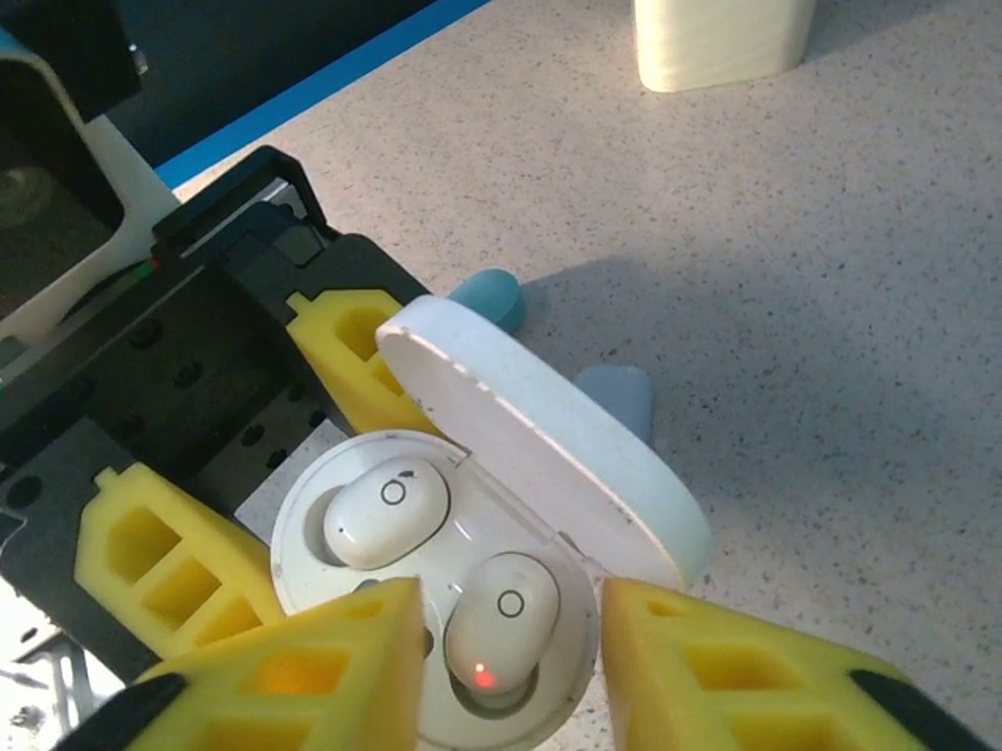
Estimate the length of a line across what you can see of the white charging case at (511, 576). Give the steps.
Physical size ≈ 5.4 cm
Endpoints: (358, 437), (595, 652)
Size in pixels = √((595 - 358)² + (652 - 437)²) = 320 px
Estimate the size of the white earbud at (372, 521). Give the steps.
Physical size ≈ 2.2 cm
Endpoints: (329, 551), (441, 476)
Size in pixels = √((441 - 329)² + (551 - 476)²) = 135 px
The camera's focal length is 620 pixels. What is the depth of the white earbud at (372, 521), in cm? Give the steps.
Distance from the camera = focal length · physical size / size in pixels = 620 · 2.2 / 135 = 10.1 cm
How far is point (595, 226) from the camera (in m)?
0.41
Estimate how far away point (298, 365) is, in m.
0.14
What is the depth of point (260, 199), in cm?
13.7
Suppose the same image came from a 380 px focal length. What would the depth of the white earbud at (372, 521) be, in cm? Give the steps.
Distance from the camera = focal length · physical size / size in pixels = 380 · 2.2 / 135 = 6.2 cm
